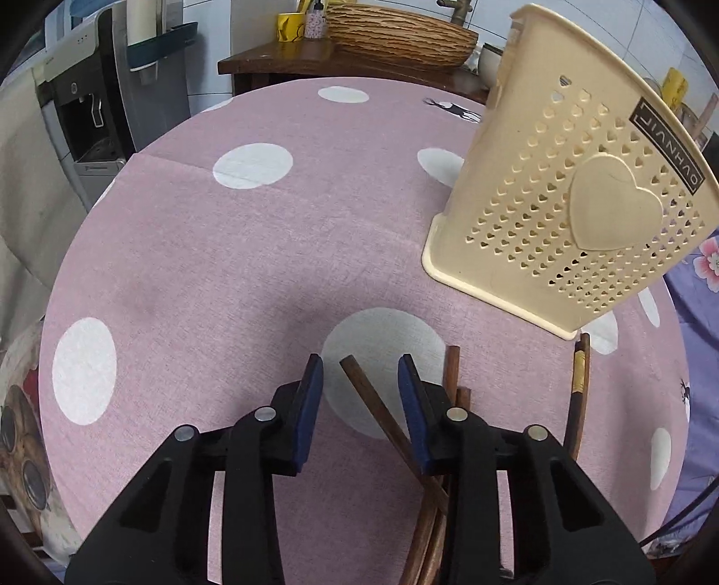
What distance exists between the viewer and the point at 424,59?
42.8 centimetres

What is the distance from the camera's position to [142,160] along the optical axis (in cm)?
19.3

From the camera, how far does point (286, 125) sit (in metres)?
0.241

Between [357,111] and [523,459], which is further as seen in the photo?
[357,111]

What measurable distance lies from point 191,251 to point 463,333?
0.173 meters

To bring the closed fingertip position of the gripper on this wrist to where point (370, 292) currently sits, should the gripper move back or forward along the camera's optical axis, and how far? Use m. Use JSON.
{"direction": "forward", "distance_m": 0.024}

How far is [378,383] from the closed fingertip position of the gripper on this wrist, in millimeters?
14

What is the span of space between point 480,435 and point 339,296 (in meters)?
0.104

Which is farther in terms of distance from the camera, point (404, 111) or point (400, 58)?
point (400, 58)

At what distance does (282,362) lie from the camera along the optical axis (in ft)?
0.418

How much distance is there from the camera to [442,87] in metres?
0.425

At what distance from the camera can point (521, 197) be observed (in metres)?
0.102

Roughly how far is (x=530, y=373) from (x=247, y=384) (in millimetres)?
161

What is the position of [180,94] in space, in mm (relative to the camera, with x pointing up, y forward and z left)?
(553, 510, 505)

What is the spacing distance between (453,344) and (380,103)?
1.051 ft

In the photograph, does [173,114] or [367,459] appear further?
[173,114]

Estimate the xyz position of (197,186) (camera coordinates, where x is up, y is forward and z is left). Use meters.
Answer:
(0.082, 0.181, 0.127)

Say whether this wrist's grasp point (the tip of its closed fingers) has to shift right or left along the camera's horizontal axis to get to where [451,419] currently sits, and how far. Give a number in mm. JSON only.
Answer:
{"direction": "right", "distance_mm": 28}

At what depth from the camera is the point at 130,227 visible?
0.153m

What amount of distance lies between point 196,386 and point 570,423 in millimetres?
220

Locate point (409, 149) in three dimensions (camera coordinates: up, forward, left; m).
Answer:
(0.139, 0.245, -0.049)

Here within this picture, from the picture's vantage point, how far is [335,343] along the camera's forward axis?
13.7 centimetres

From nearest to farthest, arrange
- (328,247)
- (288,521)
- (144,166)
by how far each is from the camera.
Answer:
1. (288,521)
2. (328,247)
3. (144,166)

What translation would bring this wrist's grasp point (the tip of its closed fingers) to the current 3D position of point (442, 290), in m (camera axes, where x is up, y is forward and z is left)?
(0.035, 0.032, -0.051)

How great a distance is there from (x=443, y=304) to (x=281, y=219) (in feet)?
0.378

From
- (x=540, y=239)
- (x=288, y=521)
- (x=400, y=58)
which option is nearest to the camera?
(x=288, y=521)

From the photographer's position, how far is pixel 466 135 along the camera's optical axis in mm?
294
